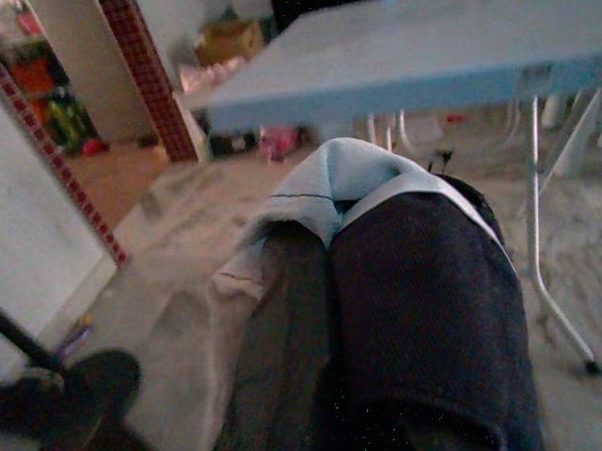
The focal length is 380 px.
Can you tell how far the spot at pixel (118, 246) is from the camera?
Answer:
139 centimetres.
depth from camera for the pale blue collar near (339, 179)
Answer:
9 centimetres.
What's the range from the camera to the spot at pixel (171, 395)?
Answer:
93 centimetres.
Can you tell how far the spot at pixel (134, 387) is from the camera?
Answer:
95 centimetres.
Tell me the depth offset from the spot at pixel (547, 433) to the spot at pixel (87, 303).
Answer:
51 centimetres.
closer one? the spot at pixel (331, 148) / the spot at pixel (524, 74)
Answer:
The spot at pixel (331, 148).
